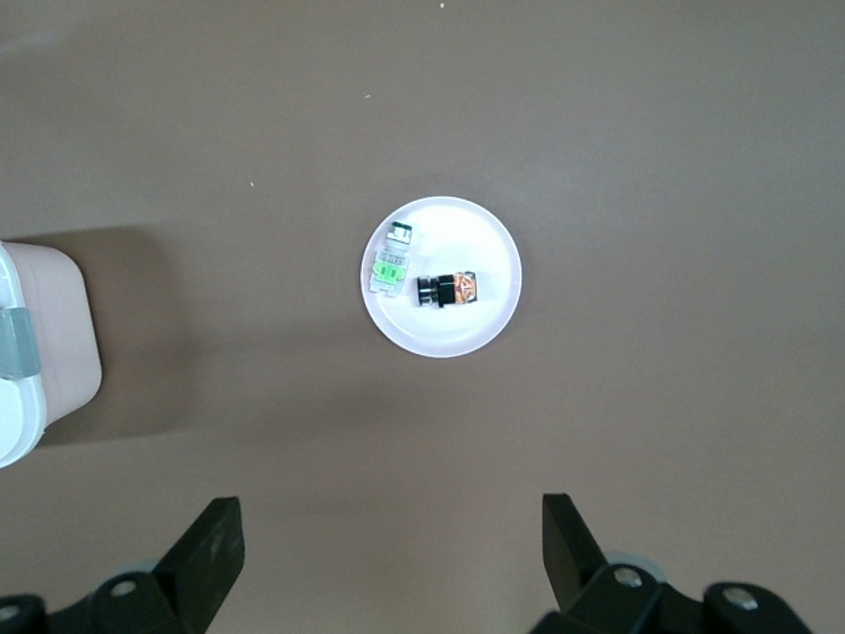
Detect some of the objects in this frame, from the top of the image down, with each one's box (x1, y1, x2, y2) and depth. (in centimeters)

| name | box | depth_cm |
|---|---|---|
| white round plate | [360, 197, 522, 358] | 59.2 |
| white plastic container | [0, 243, 102, 468] | 51.4 |

